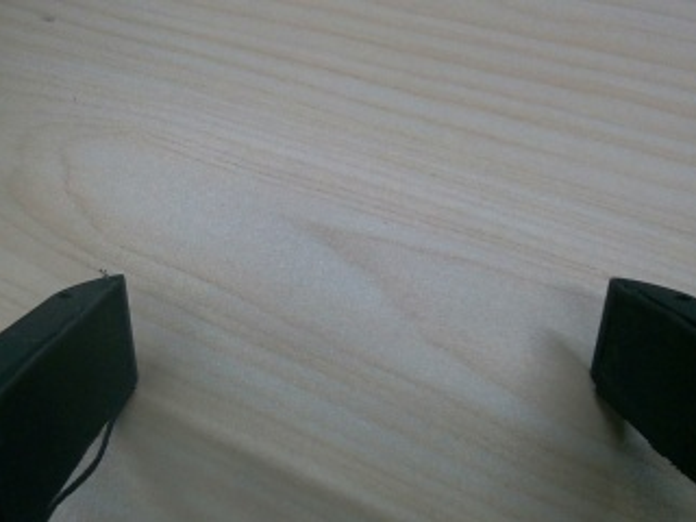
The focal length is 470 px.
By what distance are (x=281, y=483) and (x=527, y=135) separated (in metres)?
0.104

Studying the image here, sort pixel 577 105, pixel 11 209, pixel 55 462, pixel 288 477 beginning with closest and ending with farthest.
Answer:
1. pixel 55 462
2. pixel 288 477
3. pixel 11 209
4. pixel 577 105

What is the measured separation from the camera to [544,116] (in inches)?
5.17

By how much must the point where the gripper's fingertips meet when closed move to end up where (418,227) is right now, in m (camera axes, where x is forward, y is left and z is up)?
(0.001, -0.015, 0.014)

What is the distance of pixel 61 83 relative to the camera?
0.424 ft

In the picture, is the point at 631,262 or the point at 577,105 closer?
the point at 631,262

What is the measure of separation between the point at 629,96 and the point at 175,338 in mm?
136

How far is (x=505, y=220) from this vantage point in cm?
11.6

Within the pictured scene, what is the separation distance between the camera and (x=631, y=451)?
0.094m

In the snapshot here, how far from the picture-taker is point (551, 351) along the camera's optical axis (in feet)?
0.334

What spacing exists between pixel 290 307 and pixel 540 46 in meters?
0.110

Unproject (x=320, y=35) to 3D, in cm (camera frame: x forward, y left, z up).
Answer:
(14.2, 0.8, 6.8)

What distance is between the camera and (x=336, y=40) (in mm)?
141

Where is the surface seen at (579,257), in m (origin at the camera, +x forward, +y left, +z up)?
(0.112, -0.053, 0.001)

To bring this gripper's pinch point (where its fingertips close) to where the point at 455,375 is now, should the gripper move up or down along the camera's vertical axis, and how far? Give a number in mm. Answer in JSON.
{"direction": "down", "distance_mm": 17}

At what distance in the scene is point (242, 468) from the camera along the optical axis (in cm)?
8.8

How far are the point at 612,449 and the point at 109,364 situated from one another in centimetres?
9.3

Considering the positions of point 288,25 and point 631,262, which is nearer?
point 631,262

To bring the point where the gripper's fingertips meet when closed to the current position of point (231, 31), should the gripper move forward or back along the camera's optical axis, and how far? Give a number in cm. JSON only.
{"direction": "forward", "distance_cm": 2.8}

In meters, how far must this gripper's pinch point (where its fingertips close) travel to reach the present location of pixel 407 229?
0.019

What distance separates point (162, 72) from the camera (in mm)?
132

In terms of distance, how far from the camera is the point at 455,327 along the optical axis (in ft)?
0.338

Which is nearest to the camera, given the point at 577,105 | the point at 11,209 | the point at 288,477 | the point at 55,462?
the point at 55,462

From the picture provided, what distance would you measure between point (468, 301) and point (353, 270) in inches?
1.03

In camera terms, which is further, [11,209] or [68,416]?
[11,209]

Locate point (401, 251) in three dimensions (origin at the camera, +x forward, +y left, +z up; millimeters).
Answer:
(111, -12, 2)

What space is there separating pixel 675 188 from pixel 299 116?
0.097 meters
